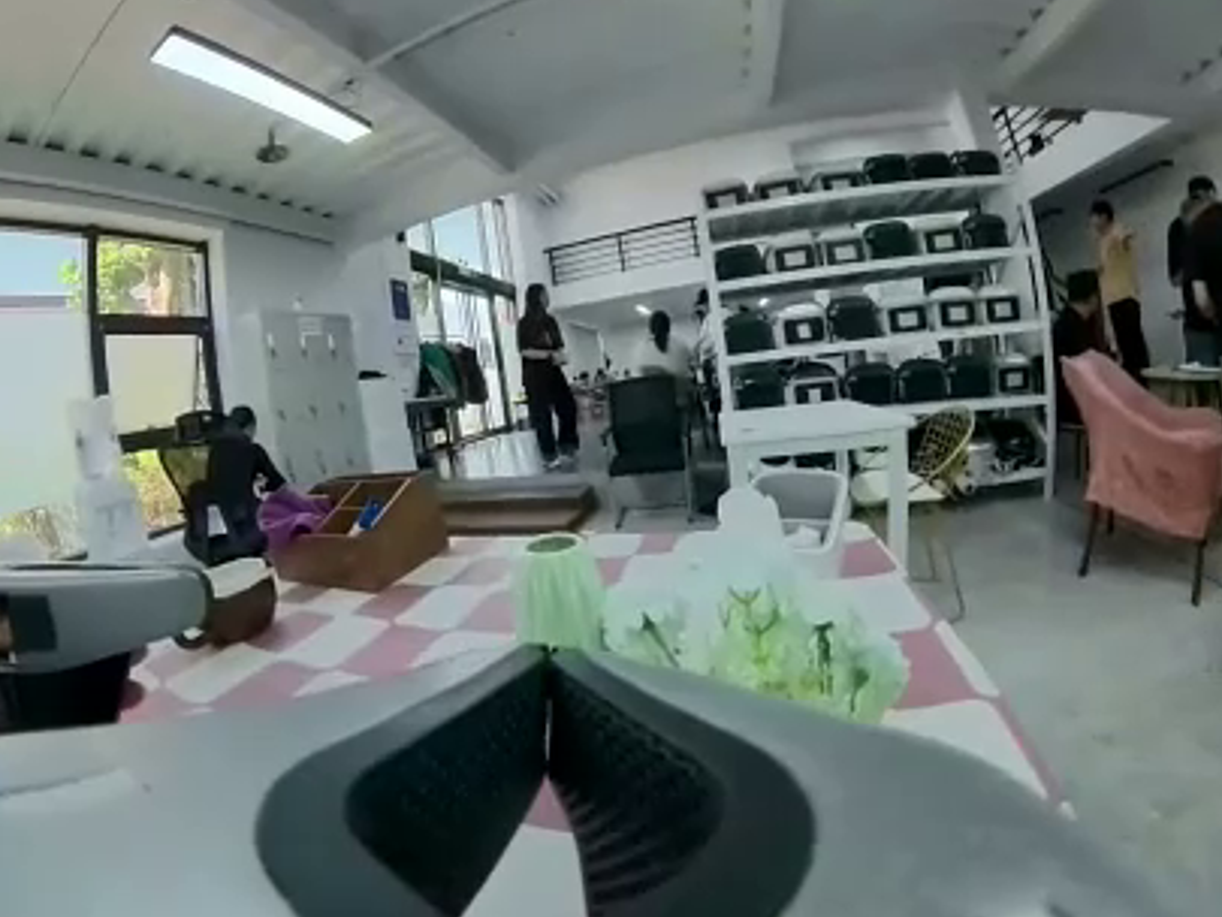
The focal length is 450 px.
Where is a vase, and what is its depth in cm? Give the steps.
Location: (559, 592)
Edge pixels: (514, 590), (604, 595)
Size in pixels = √((604 - 514)² + (595 - 590)²) = 90 px
Real size ≈ 4.6 cm
Distance from the camera = focal length · real size / size in pixels = 450 · 4.6 / 90 = 23.0 cm
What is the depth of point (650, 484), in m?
3.14
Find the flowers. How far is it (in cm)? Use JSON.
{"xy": [758, 631], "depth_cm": 18.1}
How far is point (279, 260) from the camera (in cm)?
340.9
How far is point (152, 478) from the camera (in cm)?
260.5
